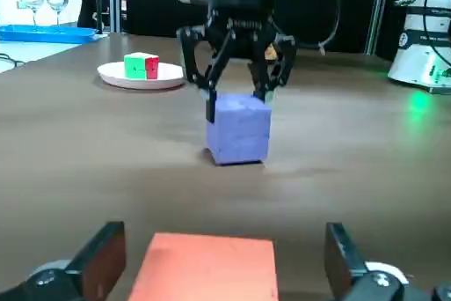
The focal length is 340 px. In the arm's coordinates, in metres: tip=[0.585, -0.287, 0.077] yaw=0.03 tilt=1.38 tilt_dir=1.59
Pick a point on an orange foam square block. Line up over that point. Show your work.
Orange foam square block: pixel (195, 278)
Spot straight below the gripper: (225, 254)
Gap right in the picture ≈ -0.012 m
Gap up in the picture ≈ -0.017 m
Picture right, in the arm's axes = (cos(yaw), sin(yaw)) = (cos(0.03), sin(0.03)) = (1.000, 0.030)
Picture up, in the arm's axes = (-sin(yaw), cos(yaw)) = (-0.030, 1.000)
Move = gap right × picture right + gap up × picture up = -0.012 × (1.000, 0.030) + (-0.017) × (-0.030, 1.000) = (-0.011, -0.017) m
Goal = tip + move = (0.585, -0.287) + (-0.011, -0.017) = (0.574, -0.304) m
Length of the move = √((-0.011)² + (-0.017)²) = 0.02025 m
Already lined up (within 0.02 m)? 0.02025 ≥ 0.02, so no
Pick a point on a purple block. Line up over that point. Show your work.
Purple block: pixel (238, 133)
Spot straight below the gripper: (225, 254)
Gap right in the picture ≈ -0.001 m
Gap up in the picture ≈ 0.213 m
Picture right, in the arm's axes = (cos(yaw), sin(yaw)) = (cos(0.03), sin(0.03)) = (1.000, 0.030)
Picture up, in the arm's axes = (-sin(yaw), cos(yaw)) = (-0.030, 1.000)
Move = gap right × picture right + gap up × picture up = -0.001 × (1.000, 0.030) + 0.213 × (-0.030, 1.000) = (-0.007, 0.213) m
Goal = tip + move = (0.585, -0.287) + (-0.007, 0.213) = (0.578, -0.074) m
Length of the move = √((-0.007)² + 0.213²) = 0.213 m
Already lined up (within 0.02 m)? 0.213 ≥ 0.02, so no
